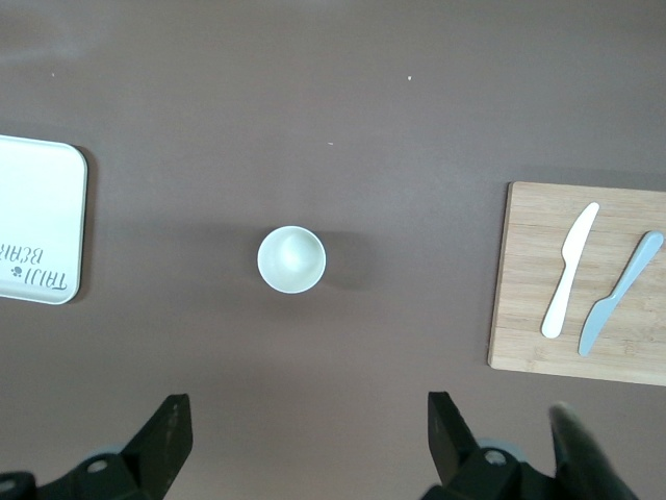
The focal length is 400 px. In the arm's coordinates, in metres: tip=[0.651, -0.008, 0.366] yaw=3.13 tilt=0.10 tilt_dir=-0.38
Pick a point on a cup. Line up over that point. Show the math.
Cup: at (292, 254)
Spot straight below the gripper: (350, 274)
Offset right in the picture ~ -0.076 m
Offset up in the picture ~ 0.026 m
Picture right, in the arm's axes = (cos(yaw), sin(yaw)) = (cos(3.13), sin(3.13)) = (-1.000, 0.012)
Picture up, in the arm's axes = (-sin(yaw), cos(yaw)) = (-0.012, -1.000)
Move = offset right * picture right + offset up * picture up = -0.076 * (-1.000, 0.012) + 0.026 * (-0.012, -1.000) = (0.076, -0.027) m
Target = tip + move = (0.651, -0.008) + (0.076, -0.027) = (0.727, -0.035) m
Length of the move = sqrt(0.076**2 + (-0.027)**2) = 0.081 m
Lined up before the move (within 0.02 m)? 0.081 >= 0.02, so no
